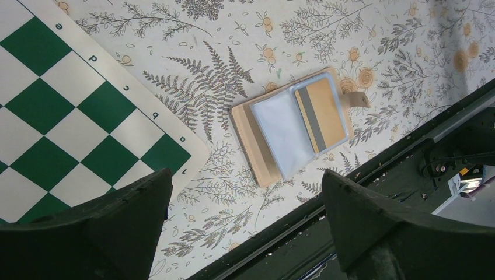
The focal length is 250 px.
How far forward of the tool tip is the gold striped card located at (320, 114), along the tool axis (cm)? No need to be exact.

about 15 centimeters

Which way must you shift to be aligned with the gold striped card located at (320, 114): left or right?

right

